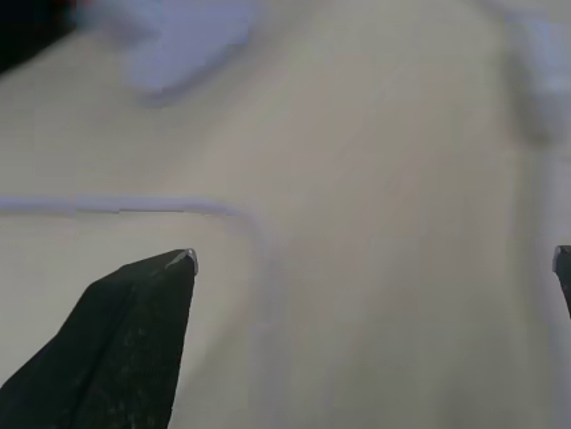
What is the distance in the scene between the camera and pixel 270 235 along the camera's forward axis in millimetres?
191

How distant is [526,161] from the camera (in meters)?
0.20

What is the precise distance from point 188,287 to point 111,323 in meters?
0.03

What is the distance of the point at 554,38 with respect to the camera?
20.0cm

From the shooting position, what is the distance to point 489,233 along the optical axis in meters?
0.18

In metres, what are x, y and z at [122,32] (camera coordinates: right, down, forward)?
(-0.073, -0.082, 0.246)

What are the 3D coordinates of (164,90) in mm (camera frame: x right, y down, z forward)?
(-56, -58, 251)

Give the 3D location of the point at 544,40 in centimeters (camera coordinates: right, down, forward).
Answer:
(10.3, -6.9, 20.0)

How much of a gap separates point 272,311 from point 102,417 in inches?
4.28

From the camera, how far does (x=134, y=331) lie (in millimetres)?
74

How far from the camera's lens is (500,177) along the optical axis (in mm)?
194

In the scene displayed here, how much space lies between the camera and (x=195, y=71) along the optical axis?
0.25 metres

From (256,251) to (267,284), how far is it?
1.5 centimetres

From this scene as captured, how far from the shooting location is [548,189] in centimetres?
18.7

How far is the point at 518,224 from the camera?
0.18 meters
